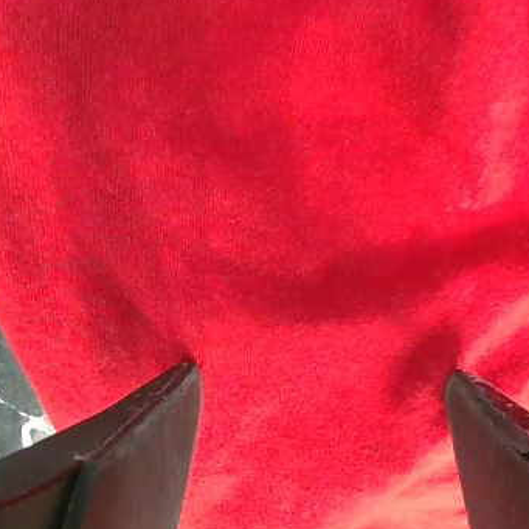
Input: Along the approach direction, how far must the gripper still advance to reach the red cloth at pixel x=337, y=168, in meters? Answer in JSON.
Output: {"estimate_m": 0.024}
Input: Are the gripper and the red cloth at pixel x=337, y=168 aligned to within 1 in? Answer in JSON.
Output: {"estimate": false}
